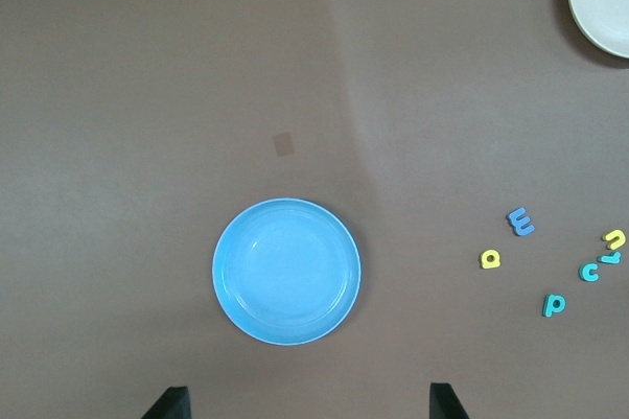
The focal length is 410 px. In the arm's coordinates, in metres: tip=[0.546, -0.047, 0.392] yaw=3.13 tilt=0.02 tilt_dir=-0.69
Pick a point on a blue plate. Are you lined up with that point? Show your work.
Blue plate: pixel (286, 271)
Spot straight below the gripper: (334, 263)
Gap right in the image ~ -0.066 m
Gap up in the image ~ -0.010 m
Image right, in the arm's axes = (cos(yaw), sin(yaw)) = (cos(3.13), sin(3.13)) = (-1.000, 0.012)
Image up, in the arm's axes = (-sin(yaw), cos(yaw)) = (-0.012, -1.000)
Move = gap right * image right + gap up * image up = -0.066 * (-1.000, 0.012) + (-0.010) * (-0.012, -1.000) = (0.066, 0.009) m
New position = tip + move = (0.546, -0.047) + (0.066, 0.009) = (0.612, -0.038) m
Length of the move = sqrt(0.066**2 + 0.009**2) = 0.067 m
Lined up (within 0.02 m)? 0.067 >= 0.02, so no
